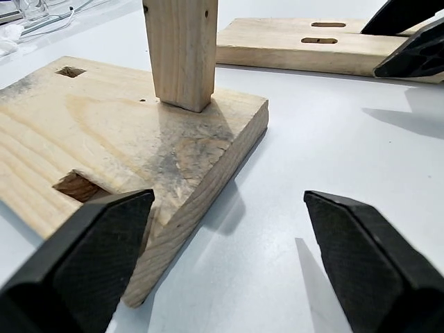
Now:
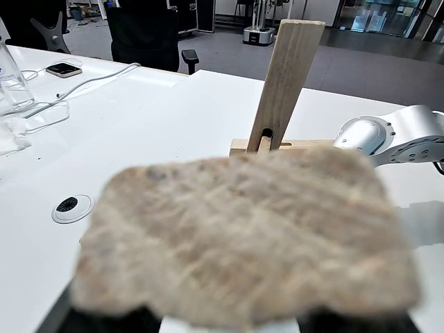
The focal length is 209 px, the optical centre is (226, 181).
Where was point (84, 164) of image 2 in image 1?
[44, 61]
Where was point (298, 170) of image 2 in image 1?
moved
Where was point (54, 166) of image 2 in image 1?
[17, 64]
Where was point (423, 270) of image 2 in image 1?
out of view
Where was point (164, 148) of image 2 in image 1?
[142, 42]
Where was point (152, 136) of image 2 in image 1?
[137, 32]
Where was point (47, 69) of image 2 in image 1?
out of view
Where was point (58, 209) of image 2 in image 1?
out of view
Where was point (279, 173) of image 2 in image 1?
moved
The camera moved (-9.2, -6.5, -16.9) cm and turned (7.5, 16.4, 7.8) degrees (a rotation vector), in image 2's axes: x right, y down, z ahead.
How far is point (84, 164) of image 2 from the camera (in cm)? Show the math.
Match in image 1: (44, 61)
Lens distortion: small
Without the rotation = (44, 61) rotated by (-7.5, -16.4, -7.8) degrees = (-100, 94)
Shift in x = -100 - 84 = -184 px
Pixels from centre = -100 - 226 = -326 px
Depth = (focal length × move right - pixels from centre × move ahead) / shift = (209 × (-9.2) - (-326) × (-16.9)) / (-184) = (-1922.8 - 5509.4) / (-184) = -7432.2 / (-184) = 40.4 cm
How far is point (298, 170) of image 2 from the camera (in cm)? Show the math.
Match in image 1: it moved, so can't triangulate
Estimated depth ≈ 6.7 cm
